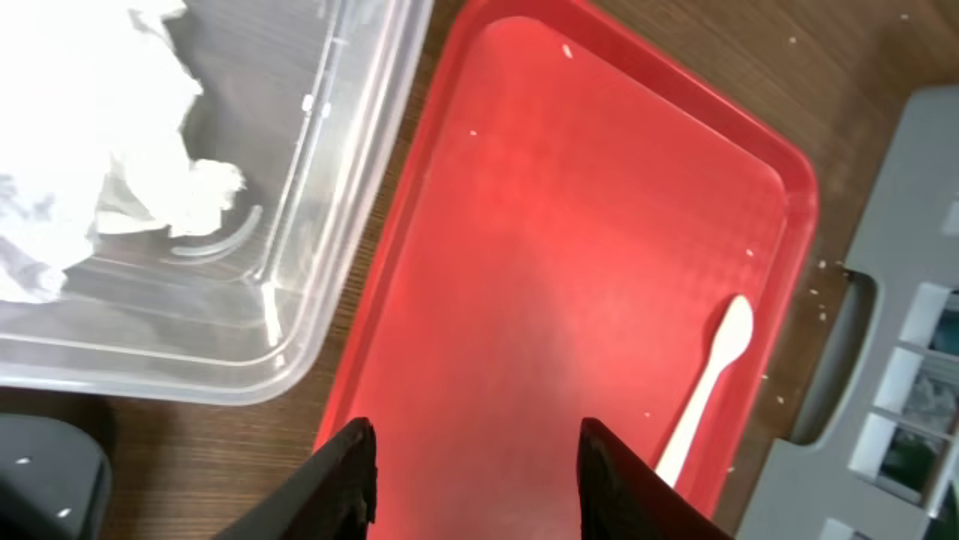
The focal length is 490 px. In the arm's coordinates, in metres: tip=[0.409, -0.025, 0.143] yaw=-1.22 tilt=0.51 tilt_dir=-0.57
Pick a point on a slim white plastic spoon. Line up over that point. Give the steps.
Slim white plastic spoon: at (734, 335)
Going straight down, the gripper lands at: (348, 295)
Offset right in the picture ≈ 0.270 m
Offset up in the picture ≈ -0.050 m
Picture right, in the arm's axes = (cos(yaw), sin(yaw)) = (cos(-1.22), sin(-1.22)) = (0.344, -0.939)
Picture up, in the arm's axes = (-sin(yaw), cos(yaw)) = (0.939, 0.344)
Move = offset right · picture right + offset up · picture up = 0.270 · (0.344, -0.939) + (-0.050) · (0.939, 0.344) = (0.046, -0.271) m
New position = tip + move = (0.409, -0.025) + (0.046, -0.271) = (0.455, -0.296) m
Length of the move = √(0.046² + (-0.271)²) = 0.275 m
Lined up before the move (within 0.02 m)? 0.275 ≥ 0.02, so no
